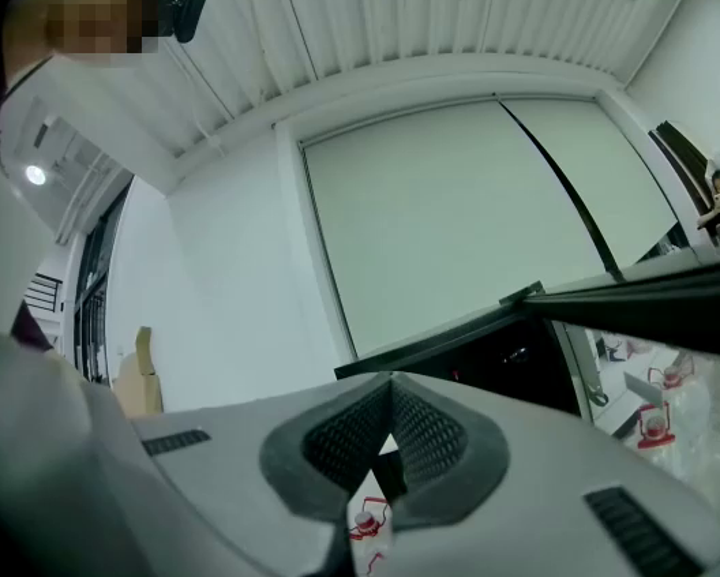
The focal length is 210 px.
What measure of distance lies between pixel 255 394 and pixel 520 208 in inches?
71.67

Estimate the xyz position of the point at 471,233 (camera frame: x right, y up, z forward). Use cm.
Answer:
(61.8, 30.1, 101.5)

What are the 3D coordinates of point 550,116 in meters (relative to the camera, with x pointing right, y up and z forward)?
(1.709, 1.575, 1.014)

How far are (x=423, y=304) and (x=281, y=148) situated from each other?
1.335m

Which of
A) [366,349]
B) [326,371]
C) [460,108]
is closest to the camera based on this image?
[326,371]

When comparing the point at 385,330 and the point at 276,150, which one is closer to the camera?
the point at 385,330

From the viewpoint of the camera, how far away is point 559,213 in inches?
36.00

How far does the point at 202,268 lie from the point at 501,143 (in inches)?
87.57

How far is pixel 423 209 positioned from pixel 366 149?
0.642m

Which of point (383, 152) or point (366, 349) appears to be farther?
point (383, 152)

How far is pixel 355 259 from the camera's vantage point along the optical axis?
1.120 metres

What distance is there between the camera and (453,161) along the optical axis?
1.118 meters

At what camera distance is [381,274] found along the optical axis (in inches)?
42.35

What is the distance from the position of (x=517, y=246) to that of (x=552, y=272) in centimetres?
27.5

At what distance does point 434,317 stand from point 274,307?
2.565 ft

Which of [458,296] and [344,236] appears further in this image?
[344,236]

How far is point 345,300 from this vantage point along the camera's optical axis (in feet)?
3.560

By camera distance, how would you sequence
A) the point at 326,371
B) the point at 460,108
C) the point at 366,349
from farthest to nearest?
the point at 460,108 > the point at 366,349 > the point at 326,371

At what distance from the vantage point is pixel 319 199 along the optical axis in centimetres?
124.6

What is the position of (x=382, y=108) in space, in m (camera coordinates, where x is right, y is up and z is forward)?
(0.131, 1.391, 1.249)

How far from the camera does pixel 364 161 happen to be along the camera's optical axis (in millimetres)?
1241

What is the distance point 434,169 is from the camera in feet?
3.712

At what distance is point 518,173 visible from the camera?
1012 mm
